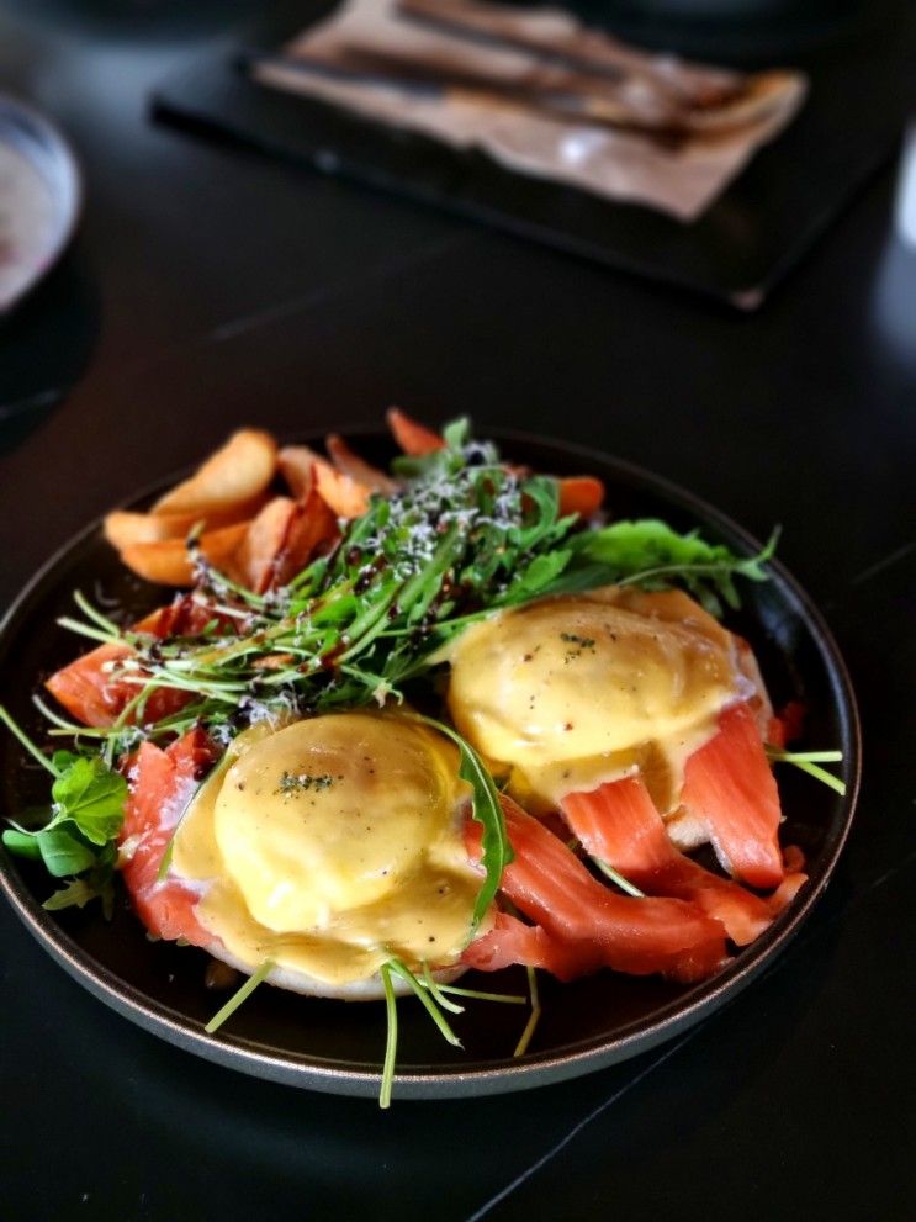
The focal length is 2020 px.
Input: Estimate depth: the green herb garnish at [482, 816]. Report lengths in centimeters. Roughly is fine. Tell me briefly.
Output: The camera is separated from the green herb garnish at [482, 816] by 57 cm.
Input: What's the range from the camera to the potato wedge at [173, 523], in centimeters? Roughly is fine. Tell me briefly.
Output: The z-distance from the camera to the potato wedge at [173, 523] is 70 cm.
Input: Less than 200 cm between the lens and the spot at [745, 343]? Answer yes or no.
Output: yes
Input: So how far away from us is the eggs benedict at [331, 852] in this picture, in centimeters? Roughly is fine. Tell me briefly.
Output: The eggs benedict at [331, 852] appears at a camera distance of 57 cm.
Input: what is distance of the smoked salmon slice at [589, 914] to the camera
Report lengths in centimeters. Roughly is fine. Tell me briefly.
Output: From the viewpoint of this photo, the smoked salmon slice at [589, 914] is 58 cm away.
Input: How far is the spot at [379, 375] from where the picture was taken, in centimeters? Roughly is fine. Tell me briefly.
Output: The spot at [379, 375] is at a depth of 90 cm.
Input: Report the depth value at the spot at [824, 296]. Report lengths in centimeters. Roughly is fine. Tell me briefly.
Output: The distance between the lens and the spot at [824, 296] is 94 cm.
